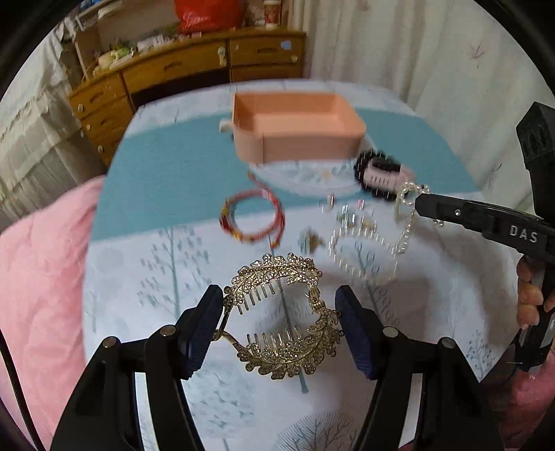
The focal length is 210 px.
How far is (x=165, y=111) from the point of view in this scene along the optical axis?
13.28 inches

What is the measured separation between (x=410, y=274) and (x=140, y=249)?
0.296 metres

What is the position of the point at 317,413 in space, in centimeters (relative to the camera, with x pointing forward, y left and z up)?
(13.5, -3.6, -15.4)

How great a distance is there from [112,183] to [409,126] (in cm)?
55.5

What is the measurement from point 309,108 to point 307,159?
0.126m

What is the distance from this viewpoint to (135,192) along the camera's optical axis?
9.42 inches

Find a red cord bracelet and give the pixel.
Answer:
(252, 219)

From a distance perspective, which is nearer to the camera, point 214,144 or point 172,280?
point 172,280

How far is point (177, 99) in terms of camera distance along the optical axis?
0.363 m

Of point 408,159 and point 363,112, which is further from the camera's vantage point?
point 363,112

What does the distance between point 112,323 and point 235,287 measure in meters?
0.166

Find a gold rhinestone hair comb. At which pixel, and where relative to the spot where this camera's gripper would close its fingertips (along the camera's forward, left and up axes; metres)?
(283, 317), offset (0.046, -0.006, -0.037)

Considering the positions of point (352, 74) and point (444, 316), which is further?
point (352, 74)

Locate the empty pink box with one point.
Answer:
[295,128]

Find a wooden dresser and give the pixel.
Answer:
[187,73]

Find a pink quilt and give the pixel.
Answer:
(38, 278)

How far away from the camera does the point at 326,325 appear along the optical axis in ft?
0.333

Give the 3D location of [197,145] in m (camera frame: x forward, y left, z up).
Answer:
(0.279, 0.115, 0.133)

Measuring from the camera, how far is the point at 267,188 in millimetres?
241

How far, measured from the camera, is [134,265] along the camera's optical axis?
0.634ft

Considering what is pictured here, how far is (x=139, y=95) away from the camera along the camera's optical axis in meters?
0.677

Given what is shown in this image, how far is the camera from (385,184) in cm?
21.6
